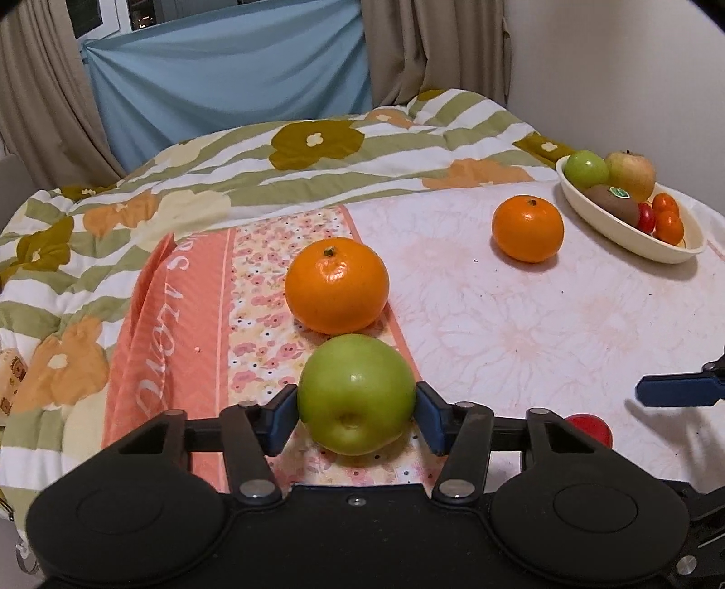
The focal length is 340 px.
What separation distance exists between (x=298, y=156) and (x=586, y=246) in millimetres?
756

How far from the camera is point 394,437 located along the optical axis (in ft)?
0.454

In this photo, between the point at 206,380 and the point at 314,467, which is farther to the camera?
the point at 206,380

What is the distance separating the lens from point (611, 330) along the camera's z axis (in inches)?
7.44

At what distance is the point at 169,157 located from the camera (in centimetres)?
95.4

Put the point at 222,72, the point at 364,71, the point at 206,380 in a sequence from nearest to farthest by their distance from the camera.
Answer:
1. the point at 206,380
2. the point at 222,72
3. the point at 364,71

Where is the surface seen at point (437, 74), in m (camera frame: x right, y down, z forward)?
(0.299, -0.910, 1.013)

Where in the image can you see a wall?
(635, 68)

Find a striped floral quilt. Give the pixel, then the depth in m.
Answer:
[317, 150], 0.808 m

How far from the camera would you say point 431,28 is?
0.873 metres

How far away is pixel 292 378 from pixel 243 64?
1.413 metres

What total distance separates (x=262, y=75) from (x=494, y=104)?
91.1cm

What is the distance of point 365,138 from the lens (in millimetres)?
784

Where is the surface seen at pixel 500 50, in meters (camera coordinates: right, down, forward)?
(0.611, -1.136, 1.018)

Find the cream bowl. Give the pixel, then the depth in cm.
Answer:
(635, 236), 21.3 cm

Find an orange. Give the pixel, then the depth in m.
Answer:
[338, 286], 0.181 m

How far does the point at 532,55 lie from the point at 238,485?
1.579m

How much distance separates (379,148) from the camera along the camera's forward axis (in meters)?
0.767

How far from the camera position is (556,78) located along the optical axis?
0.888m

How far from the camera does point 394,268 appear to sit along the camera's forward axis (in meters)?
0.247

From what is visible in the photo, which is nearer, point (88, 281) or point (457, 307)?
point (457, 307)

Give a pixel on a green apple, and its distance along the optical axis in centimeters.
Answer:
(358, 393), 12.9 centimeters
